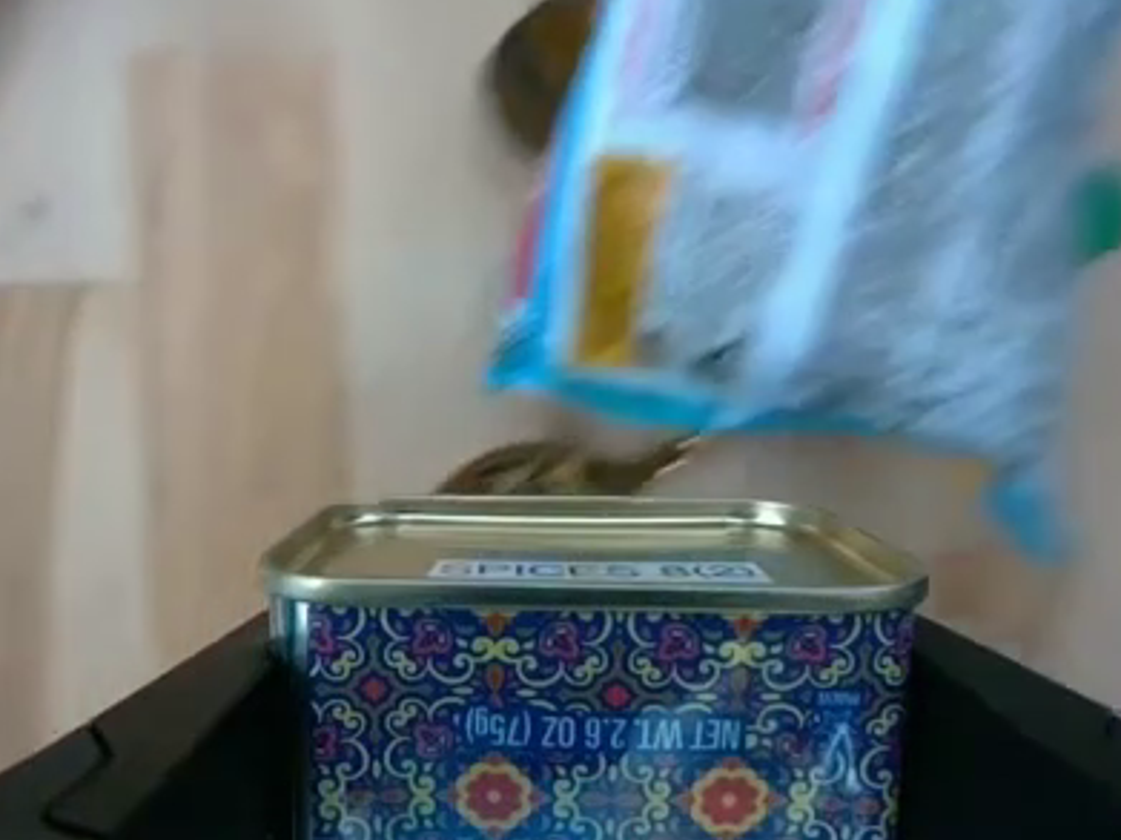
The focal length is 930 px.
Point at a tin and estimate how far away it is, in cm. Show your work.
Location: (592, 743)
Edge pixels: (302, 741), (898, 741)
Size in pixels = 898 − 302 = 596 px
Real size ≈ 5.3 cm
Depth = focal length × real size / size in pixels = 930 × 5.3 / 596 = 8.3 cm
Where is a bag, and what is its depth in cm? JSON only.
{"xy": [812, 199], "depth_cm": 15.9}
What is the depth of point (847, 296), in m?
0.161
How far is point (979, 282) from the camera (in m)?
0.158
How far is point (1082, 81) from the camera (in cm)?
16.2
